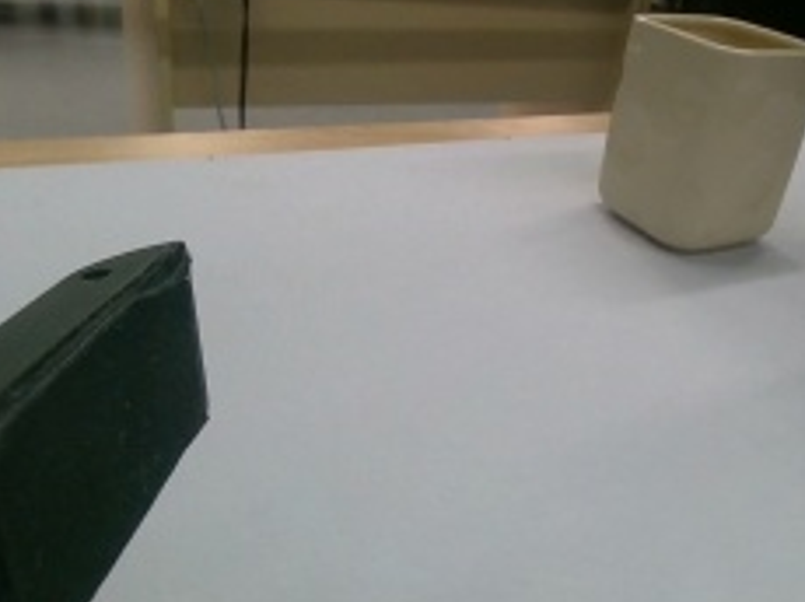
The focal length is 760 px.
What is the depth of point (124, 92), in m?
2.583
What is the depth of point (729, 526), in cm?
22.8
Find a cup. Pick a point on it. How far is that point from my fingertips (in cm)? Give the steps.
Where the fingertips would meet: at (561, 309), depth ≈ 11.4 cm
Cup: at (708, 131), depth ≈ 36.2 cm
Forward = object depth - fingertip depth = 36.2 - 11.4 = 24.8 cm
Right of the fingertips ≈ 9.1 cm
Down from the fingertips ≈ -6.9 cm
Straight-line distance = √(forward² + right² + down²) = √(24.8² + 9.1² + (-6.9)²) = 27.3 cm
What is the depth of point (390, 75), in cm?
174.6
